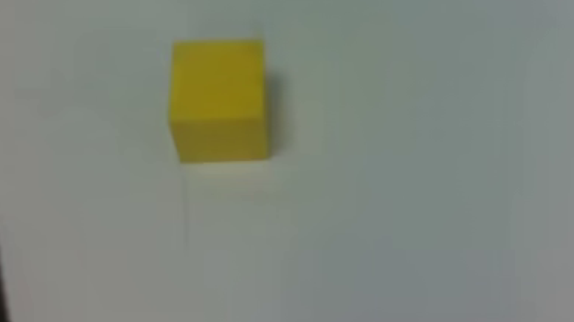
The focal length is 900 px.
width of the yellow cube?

Roughly 0.038 m.

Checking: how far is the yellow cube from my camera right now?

Roughly 0.368 m.

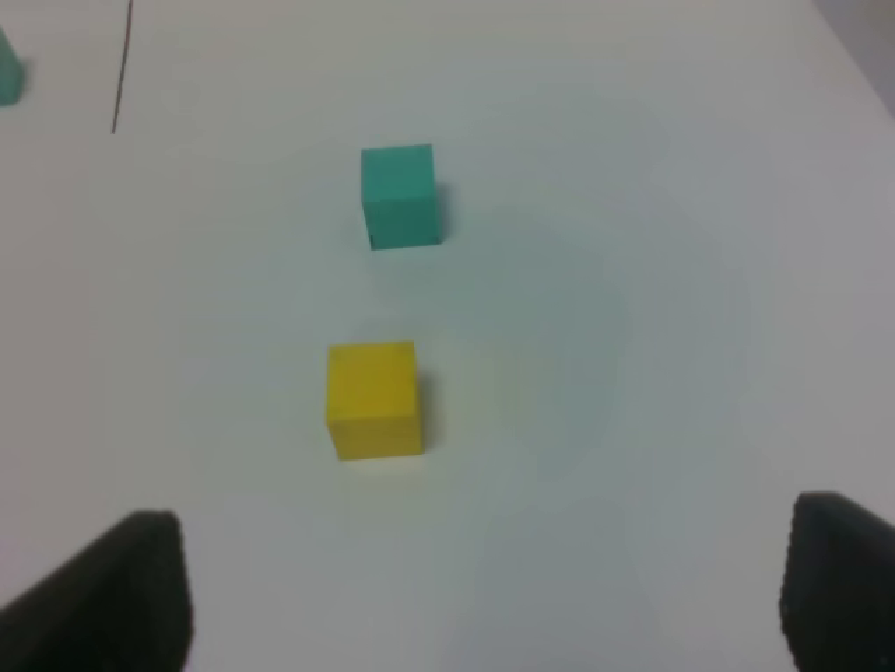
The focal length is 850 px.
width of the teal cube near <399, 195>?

Roughly 0.038 m.

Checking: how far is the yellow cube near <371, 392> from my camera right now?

Roughly 0.366 m.

